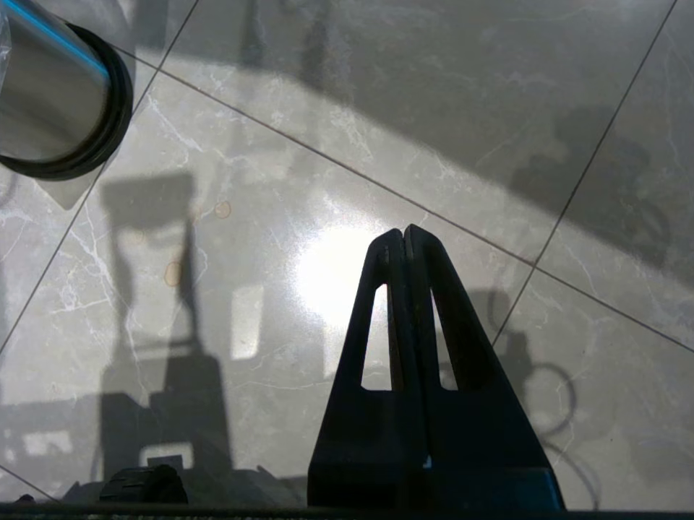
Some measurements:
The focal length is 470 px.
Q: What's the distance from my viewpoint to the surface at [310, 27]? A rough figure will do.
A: I'd estimate 65 cm.
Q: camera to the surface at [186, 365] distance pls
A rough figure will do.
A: It's about 64 cm away.
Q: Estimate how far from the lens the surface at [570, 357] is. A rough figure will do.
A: Maybe 58 cm.
